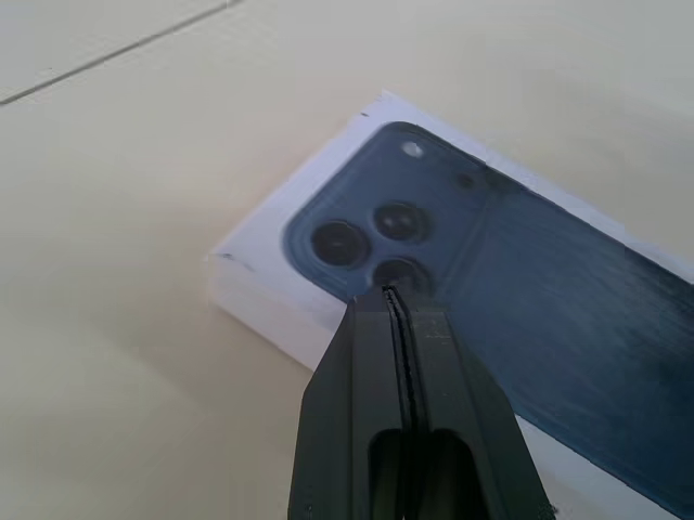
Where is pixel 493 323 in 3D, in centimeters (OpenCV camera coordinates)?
(3.9, 1.7, 11.4)

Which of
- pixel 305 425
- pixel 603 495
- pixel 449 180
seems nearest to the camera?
pixel 305 425

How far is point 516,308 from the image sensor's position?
0.118 metres

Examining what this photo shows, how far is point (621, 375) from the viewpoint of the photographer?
0.115 metres

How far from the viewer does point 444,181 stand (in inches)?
5.45

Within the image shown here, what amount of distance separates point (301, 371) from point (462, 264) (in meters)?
0.055

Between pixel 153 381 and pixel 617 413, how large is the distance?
12.2 centimetres

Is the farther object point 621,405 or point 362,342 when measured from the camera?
point 621,405

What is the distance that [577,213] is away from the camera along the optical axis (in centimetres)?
14.7

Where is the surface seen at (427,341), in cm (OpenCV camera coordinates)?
(1.3, 1.3, 7.0)

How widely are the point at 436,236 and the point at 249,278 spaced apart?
0.179 feet

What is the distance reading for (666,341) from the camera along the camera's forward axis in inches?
4.94

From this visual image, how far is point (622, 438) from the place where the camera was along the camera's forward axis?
0.340ft

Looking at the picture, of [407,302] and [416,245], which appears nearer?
[407,302]

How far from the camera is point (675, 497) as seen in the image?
9.8 cm

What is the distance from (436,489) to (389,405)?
0.55 inches

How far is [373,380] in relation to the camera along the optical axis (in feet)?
0.208

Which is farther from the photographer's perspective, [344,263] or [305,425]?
[344,263]

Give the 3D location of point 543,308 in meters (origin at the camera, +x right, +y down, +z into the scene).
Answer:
(0.056, 0.013, 0.121)

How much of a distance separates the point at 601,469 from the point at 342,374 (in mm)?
74

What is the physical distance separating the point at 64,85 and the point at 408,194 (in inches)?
5.88

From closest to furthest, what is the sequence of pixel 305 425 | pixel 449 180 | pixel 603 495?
pixel 305 425 < pixel 603 495 < pixel 449 180

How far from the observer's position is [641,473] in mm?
100
